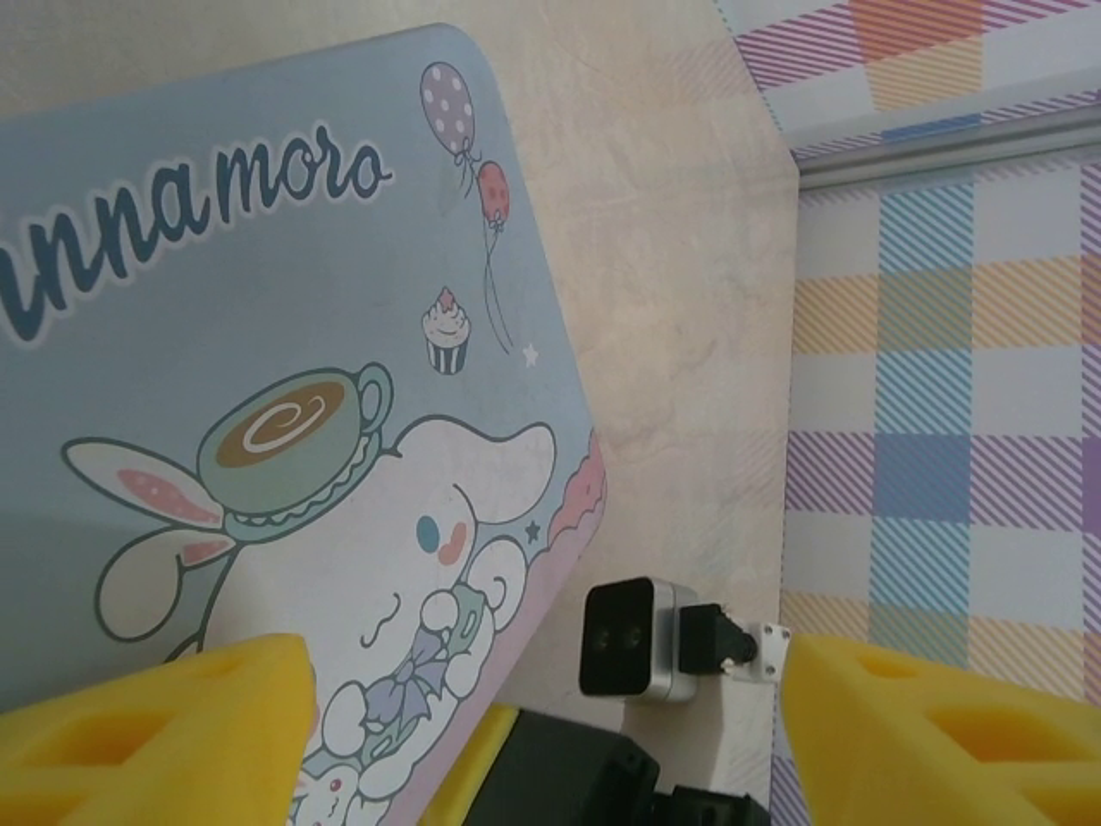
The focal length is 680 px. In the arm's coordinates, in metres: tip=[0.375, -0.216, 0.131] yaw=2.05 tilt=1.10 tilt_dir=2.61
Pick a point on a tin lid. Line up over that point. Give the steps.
Tin lid: at (258, 345)
Spot straight below the gripper: (347, 631)
Gap right in the picture ≈ -0.019 m
Gap up in the picture ≈ 0.046 m
Picture right, in the arm's axes = (cos(yaw), sin(yaw)) = (cos(2.05), sin(2.05)) = (-0.461, 0.887)
Picture up, in the arm's axes = (-sin(yaw), cos(yaw)) = (-0.887, -0.461)
Move = gap right · picture right + gap up · picture up = -0.019 · (-0.461, 0.887) + 0.046 · (-0.887, -0.461) = (-0.032, -0.038) m
Goal = tip + move = (0.375, -0.216) + (-0.032, -0.038) = (0.343, -0.254) m
Length of the move = √((-0.032)² + (-0.038)²) = 0.050 m
Lined up already (within 0.02 m)? 0.050 ≥ 0.02, so no
